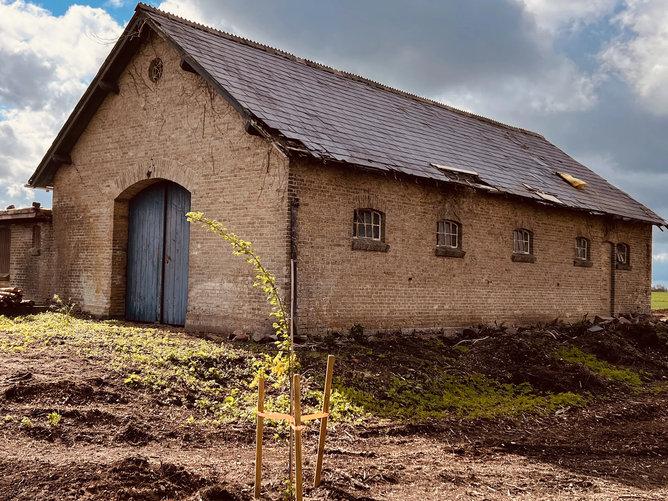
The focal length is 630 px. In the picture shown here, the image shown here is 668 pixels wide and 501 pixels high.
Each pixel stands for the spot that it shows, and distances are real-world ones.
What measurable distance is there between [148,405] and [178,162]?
7.71m

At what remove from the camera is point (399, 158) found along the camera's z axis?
1426cm

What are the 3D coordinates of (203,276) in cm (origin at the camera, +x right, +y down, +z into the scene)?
(-276, 54, 1329)

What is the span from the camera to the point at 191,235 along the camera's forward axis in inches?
540

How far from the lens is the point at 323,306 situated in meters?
12.4

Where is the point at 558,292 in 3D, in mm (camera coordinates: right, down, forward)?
(6514, 1229, 18715)

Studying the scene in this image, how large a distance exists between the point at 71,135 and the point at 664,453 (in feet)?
48.7

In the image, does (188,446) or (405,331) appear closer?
(188,446)

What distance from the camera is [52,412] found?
22.2 feet

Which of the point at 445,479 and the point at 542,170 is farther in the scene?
the point at 542,170

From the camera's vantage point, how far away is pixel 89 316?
15469 mm

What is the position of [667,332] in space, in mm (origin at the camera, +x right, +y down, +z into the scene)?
(9080, 2240, 17724)

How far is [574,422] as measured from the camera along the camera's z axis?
28.6 ft

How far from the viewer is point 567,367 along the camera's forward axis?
1133 centimetres

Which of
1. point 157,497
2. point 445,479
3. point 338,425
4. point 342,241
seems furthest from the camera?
point 342,241

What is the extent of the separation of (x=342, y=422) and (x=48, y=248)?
40.9 feet

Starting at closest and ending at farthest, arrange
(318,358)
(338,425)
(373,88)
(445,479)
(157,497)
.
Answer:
(157,497)
(445,479)
(338,425)
(318,358)
(373,88)

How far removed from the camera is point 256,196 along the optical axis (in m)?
12.4

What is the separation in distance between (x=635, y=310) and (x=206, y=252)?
15.8 metres

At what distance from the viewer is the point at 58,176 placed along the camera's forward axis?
16834mm

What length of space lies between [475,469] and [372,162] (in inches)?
314

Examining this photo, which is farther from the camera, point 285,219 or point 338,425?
point 285,219

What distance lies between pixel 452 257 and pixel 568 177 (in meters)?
8.18
